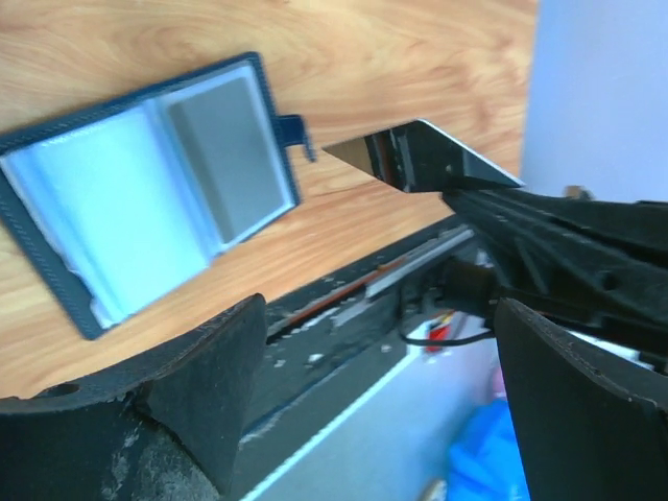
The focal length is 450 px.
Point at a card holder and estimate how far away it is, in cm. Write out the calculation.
Location: (130, 187)
Edges: (22, 248), (268, 90)
Size in pixels = √((268 - 22)² + (248 - 90)²) = 292 px
Physical size ≈ 15.5 cm
Depth = focal length × physical size / size in pixels = 450 × 15.5 / 292 = 23.9 cm
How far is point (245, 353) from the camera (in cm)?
12.7
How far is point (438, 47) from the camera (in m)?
0.441
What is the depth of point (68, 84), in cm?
19.7
